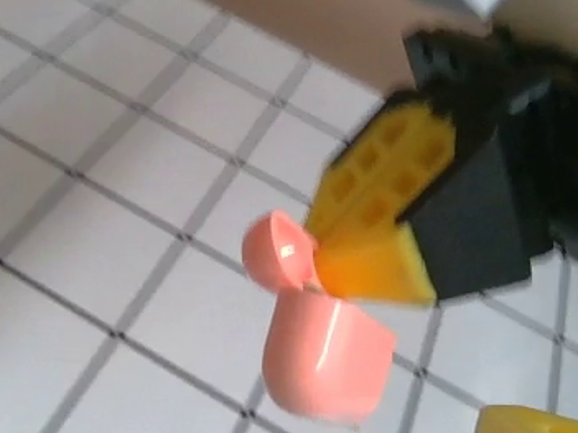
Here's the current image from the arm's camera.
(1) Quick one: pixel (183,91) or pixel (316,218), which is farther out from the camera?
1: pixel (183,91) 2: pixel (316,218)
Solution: 1: pixel (183,91)
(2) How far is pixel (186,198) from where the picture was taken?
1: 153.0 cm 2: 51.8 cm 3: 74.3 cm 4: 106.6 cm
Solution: 2: 51.8 cm
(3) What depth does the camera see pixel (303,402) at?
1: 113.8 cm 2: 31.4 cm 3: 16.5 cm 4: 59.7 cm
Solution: 3: 16.5 cm
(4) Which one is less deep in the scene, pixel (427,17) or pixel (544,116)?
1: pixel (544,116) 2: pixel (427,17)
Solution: 1: pixel (544,116)
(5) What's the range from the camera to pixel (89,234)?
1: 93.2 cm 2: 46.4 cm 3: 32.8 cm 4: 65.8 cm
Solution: 2: 46.4 cm
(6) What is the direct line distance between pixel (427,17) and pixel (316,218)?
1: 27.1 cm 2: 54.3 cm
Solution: 2: 54.3 cm
